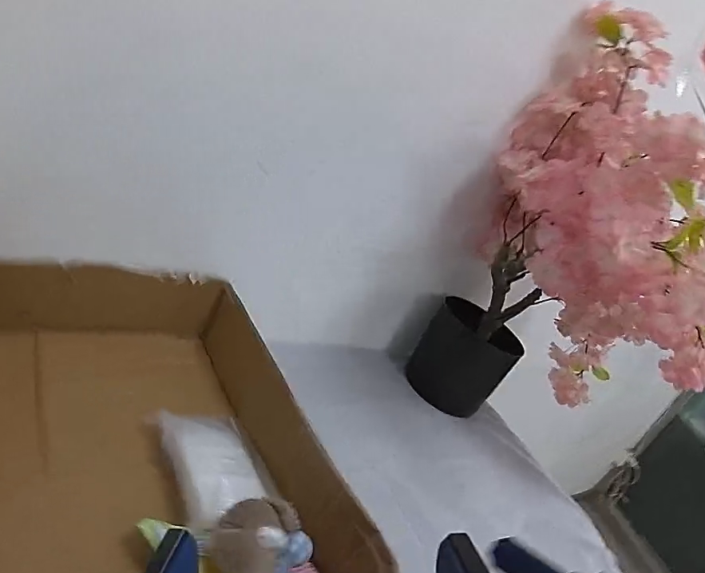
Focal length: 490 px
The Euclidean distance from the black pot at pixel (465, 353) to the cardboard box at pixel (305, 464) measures 29 centimetres.
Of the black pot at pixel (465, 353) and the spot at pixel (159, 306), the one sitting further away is the black pot at pixel (465, 353).
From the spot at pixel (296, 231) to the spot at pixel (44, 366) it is 26 centimetres.
